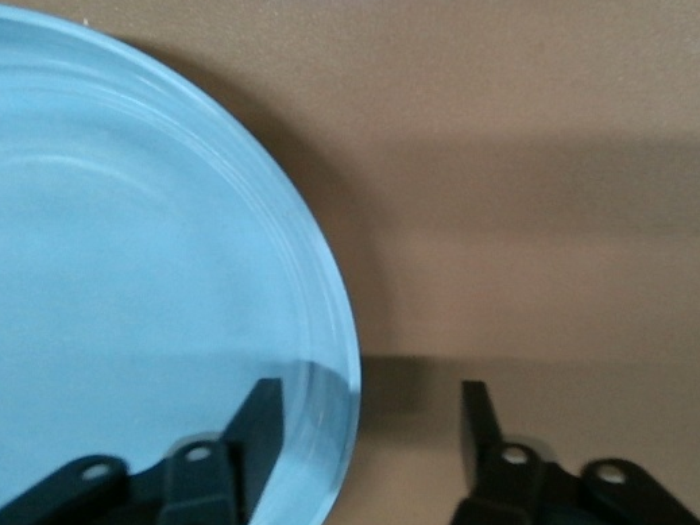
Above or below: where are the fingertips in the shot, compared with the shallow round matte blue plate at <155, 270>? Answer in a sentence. In the shot, the fingertips are below the shallow round matte blue plate at <155, 270>.
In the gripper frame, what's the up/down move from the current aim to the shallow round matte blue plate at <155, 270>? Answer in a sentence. I'd say 4.3 cm up.
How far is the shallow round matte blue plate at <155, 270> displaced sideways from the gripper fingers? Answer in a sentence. That's 6.8 cm to the left.
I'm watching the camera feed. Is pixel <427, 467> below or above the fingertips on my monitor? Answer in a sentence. Pixel <427, 467> appears below the fingertips in the photo.
